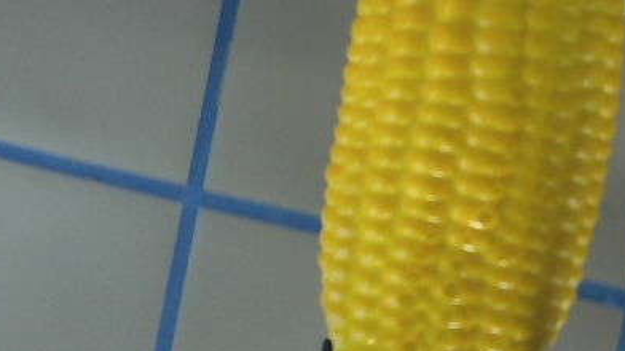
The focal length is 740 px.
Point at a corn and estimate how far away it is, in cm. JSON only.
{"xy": [466, 174], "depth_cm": 12.8}
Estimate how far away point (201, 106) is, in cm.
39.5
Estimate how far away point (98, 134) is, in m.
0.40
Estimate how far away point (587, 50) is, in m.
0.13
